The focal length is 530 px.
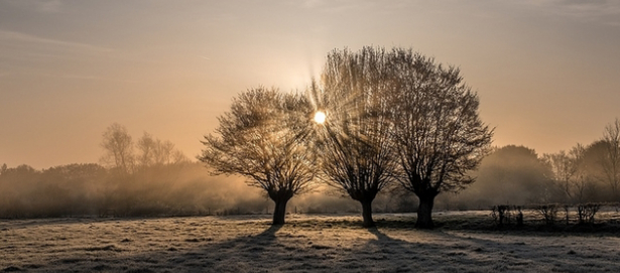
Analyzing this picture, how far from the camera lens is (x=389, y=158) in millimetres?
47160

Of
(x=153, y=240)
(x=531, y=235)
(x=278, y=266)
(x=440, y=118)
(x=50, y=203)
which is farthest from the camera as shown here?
(x=50, y=203)

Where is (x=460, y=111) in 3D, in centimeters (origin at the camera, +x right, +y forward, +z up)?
(1301, 4634, 219)

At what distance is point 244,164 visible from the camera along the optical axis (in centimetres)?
4837

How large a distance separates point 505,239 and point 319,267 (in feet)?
57.8

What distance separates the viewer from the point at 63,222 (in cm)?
5609

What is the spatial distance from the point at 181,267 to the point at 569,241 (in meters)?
22.9

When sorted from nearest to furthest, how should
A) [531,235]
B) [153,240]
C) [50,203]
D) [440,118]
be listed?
1. [153,240]
2. [531,235]
3. [440,118]
4. [50,203]

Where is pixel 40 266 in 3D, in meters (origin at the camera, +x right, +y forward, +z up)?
(-11.25, 21.90, -5.44)

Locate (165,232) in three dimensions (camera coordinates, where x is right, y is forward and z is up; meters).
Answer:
(-10.52, 38.48, -6.99)

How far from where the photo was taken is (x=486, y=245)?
2891 centimetres

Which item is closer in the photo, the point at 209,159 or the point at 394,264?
the point at 394,264

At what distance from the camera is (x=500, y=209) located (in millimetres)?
43882

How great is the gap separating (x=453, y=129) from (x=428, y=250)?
2139 centimetres

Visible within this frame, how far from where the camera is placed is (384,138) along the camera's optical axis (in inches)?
1848

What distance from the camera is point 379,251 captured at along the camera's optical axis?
87.0 ft

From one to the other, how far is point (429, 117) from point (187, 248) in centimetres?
2593

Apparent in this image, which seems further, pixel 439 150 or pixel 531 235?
pixel 439 150

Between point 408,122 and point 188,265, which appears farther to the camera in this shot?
point 408,122

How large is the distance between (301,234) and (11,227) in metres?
28.2

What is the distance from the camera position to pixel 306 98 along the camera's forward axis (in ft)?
164

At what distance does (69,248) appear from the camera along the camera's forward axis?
2775 centimetres

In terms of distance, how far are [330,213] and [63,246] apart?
47.0 metres
